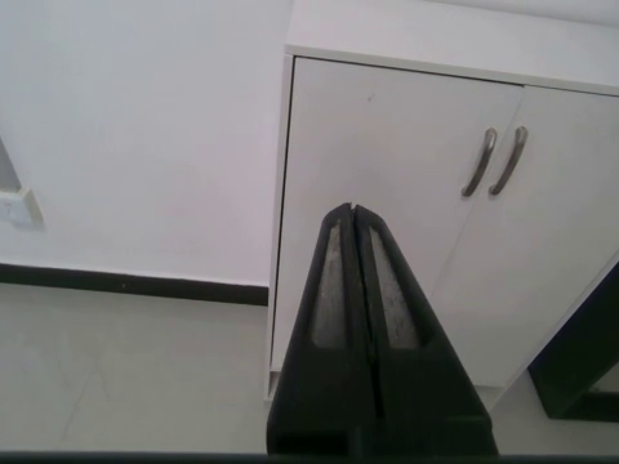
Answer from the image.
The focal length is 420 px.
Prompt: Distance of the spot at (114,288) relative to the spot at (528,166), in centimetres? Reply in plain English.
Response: Approximately 93.3 centimetres.

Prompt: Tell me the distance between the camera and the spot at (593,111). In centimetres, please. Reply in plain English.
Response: Roughly 44.7 centimetres from the viewpoint.

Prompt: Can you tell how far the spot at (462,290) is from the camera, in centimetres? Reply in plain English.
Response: It's roughly 63.4 centimetres from the lens.

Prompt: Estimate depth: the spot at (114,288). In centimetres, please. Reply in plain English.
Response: Estimated at 103.1 centimetres.

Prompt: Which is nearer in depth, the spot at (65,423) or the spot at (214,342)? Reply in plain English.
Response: Should be the spot at (65,423).

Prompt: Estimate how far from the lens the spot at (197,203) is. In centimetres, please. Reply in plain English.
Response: That's 87.0 centimetres.

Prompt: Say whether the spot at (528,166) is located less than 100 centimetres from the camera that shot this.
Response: yes

